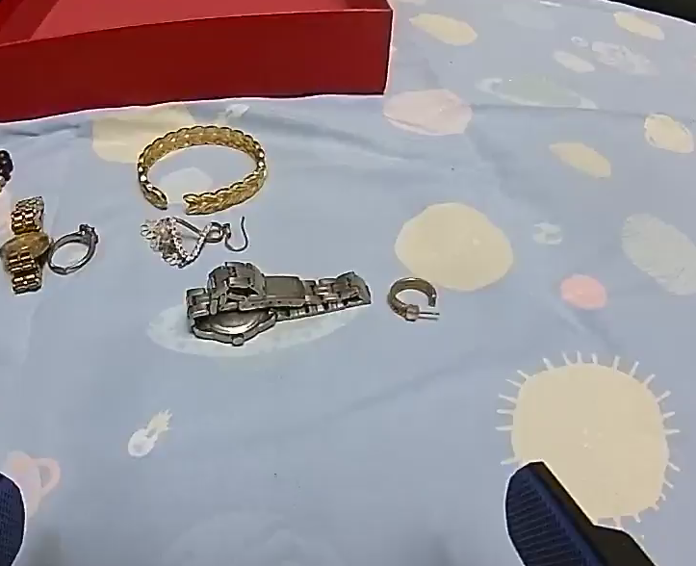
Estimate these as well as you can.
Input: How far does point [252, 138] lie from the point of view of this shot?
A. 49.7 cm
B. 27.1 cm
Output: B.
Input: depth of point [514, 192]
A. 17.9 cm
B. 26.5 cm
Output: B.
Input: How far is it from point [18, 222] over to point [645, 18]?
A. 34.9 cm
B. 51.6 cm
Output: B.
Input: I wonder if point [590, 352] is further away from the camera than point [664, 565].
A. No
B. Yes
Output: B.
